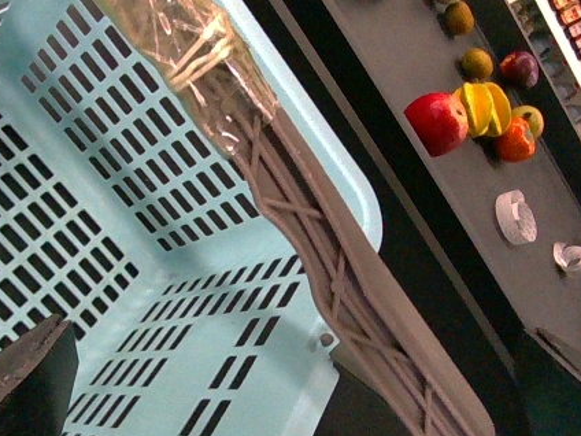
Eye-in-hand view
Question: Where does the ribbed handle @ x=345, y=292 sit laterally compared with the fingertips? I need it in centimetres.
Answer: right 1.2 cm

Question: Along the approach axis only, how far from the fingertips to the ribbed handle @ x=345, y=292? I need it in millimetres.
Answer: approximately 18 mm

